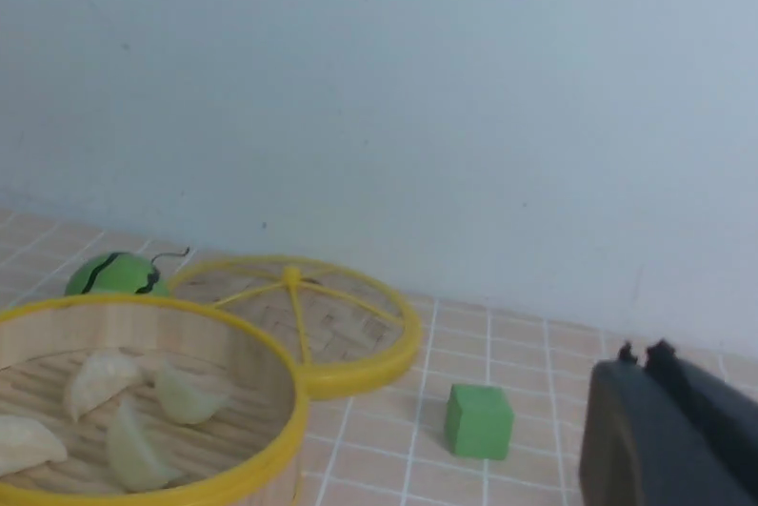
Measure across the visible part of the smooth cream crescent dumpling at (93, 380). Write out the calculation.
True span ≈ 5.1 cm
Edges: (63, 399), (130, 358)
Span in the image = √((130 - 63)² + (399 - 358)²) = 79 px
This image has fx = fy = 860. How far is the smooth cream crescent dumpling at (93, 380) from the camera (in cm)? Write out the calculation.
Depth = focal length × true span / span in the image = 860 × 5.1 / 79 = 55.5 cm
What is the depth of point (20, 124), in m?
0.864
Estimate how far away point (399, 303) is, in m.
0.745
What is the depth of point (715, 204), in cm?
71.0
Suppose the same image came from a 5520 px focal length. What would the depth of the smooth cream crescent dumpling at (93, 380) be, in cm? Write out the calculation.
Depth = focal length × true span / span in the image = 5520 × 5.1 / 79 = 356.4 cm
